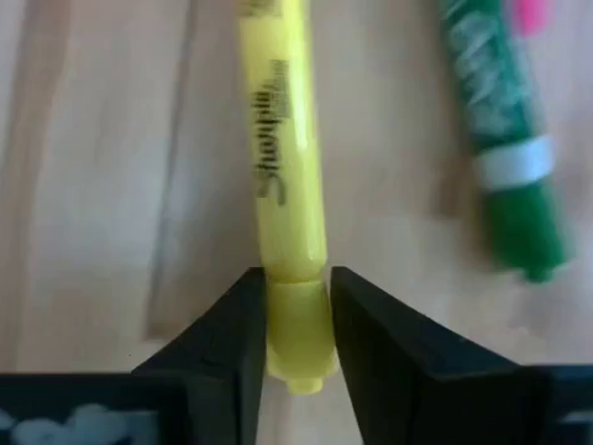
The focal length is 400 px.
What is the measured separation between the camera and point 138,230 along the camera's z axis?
108mm

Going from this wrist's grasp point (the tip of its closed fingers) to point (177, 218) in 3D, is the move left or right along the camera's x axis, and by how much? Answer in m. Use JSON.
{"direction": "left", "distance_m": 0.036}

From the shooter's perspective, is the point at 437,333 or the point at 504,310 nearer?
the point at 437,333

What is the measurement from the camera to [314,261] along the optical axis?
0.328 ft

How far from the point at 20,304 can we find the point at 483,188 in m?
0.13

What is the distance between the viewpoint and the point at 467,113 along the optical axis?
0.12 metres

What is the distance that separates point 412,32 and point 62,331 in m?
0.13

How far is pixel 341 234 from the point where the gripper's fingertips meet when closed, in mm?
20

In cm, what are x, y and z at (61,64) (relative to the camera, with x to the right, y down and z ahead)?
(-6.5, -4.3, 10.5)

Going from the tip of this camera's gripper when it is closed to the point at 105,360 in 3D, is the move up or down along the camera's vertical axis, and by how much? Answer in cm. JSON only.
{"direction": "down", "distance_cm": 2.0}

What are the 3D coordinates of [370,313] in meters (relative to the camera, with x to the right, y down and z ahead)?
(0.014, 0.018, 0.080)

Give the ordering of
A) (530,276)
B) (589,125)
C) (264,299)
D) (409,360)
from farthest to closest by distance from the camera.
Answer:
(589,125), (530,276), (264,299), (409,360)

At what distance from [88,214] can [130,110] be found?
0.03 m

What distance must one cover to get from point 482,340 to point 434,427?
79 millimetres

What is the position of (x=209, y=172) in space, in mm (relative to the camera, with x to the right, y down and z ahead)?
(-25, -14, 112)

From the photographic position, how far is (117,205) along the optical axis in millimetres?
107

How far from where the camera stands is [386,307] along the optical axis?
0.271ft

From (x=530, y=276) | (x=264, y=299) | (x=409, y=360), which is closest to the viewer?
(x=409, y=360)

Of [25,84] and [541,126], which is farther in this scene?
[541,126]

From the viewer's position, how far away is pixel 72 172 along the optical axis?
0.345 ft

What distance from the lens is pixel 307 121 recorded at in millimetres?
100

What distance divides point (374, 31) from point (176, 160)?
71mm

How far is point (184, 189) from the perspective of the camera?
0.364ft

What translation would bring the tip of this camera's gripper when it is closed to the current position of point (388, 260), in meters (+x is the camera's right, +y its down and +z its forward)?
(0.025, -0.006, 0.012)

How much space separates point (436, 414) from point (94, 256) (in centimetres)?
9.1

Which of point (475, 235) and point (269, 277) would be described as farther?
point (475, 235)

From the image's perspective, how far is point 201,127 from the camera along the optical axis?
11.2 centimetres
